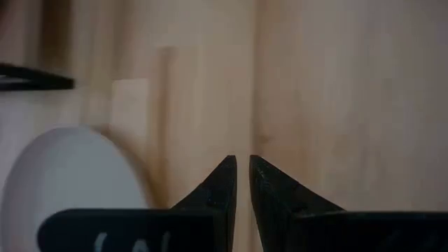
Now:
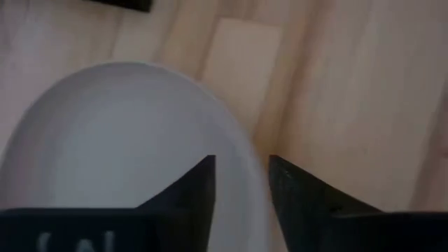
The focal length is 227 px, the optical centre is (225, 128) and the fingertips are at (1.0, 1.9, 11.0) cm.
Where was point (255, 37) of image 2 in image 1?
[135, 88]
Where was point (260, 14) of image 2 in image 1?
[135, 72]
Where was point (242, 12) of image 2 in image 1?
[124, 72]
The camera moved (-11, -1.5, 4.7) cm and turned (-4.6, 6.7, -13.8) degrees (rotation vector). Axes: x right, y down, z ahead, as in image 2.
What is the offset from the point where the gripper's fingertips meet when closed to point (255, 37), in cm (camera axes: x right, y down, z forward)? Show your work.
Same point in image 1: (135, 88)
Lens distortion: small
Without the rotation = (135, 88) rotated by (4.6, -6.7, 13.8) degrees = (116, 41)
Shift in x = 116 − 255 = -139 px
Pixels from centre = 116 − 225 = -109 px
Depth = (focal length × move right − pixels from centre × move ahead) ÷ shift = (227 × (-11) − (-109) × 4.7) ÷ (-139) = (-2497 − (-512.3)) ÷ (-139) = -1984.7 ÷ (-139) = 14.3 cm
Right of the camera = (x − centre x) × depth ÷ focal length = (255 − 225) × 14.3 ÷ 227 = 1.9 cm
Down from the camera = (y − centre y) × depth ÷ focal length = (37 − 128) × 14.3 ÷ 227 = -5.7 cm
Offset = (right, down, depth) − fingertips = (1.9, -5.7, 14.3) − (1.0, 1.9, 11.0) = (0.9, -7.6, 3.3) cm
Between the fingers? no
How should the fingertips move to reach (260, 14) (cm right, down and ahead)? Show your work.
Same point in image 1: (135, 72)
Lens distortion: small
Without the rotation = (135, 72) rotated by (4.6, -6.7, 13.8) degrees = (120, 24)
Shift in x = 120 − 260 = -140 px
Pixels from centre = 120 − 225 = -105 px
Depth = (focal length × move right − pixels from centre × move ahead) ÷ shift = (227 × (-11) − (-105) × 4.7) ÷ (-140) = (-2497 − (-493.5)) ÷ (-140) = -2003.5 ÷ (-140) = 14.3 cm
Right of the camera = (x − centre x) × depth ÷ focal length = (260 − 225) × 14.3 ÷ 227 = 2.2 cm
Down from the camera = (y − centre y) × depth ÷ focal length = (14 − 128) × 14.3 ÷ 227 = -7.2 cm
Offset = (right, down, depth) − fingertips = (2.2, -7.2, 14.3) − (1.0, 1.9, 11.0) = (1.2, -9.1, 3.3) cm
Between the fingers? no
